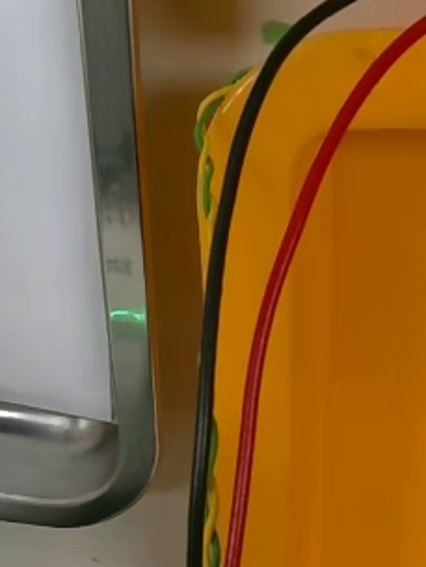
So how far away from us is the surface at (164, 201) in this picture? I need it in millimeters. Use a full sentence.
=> The depth of the surface at (164, 201) is 207 millimeters.
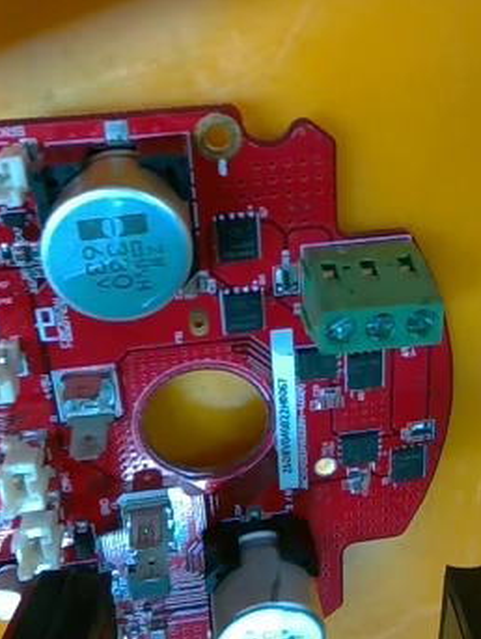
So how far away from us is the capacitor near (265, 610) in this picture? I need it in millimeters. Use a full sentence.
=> The depth of the capacitor near (265, 610) is 105 millimeters.
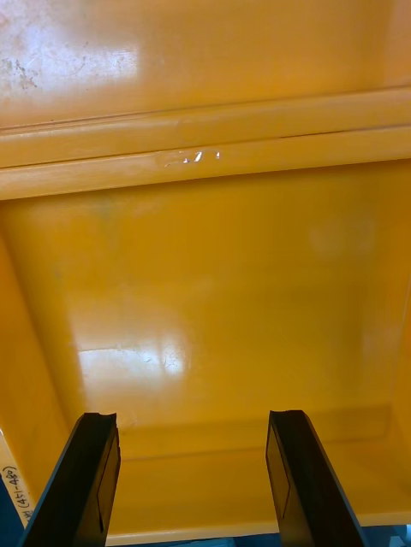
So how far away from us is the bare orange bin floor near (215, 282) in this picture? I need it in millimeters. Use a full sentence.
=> The depth of the bare orange bin floor near (215, 282) is 257 millimeters.
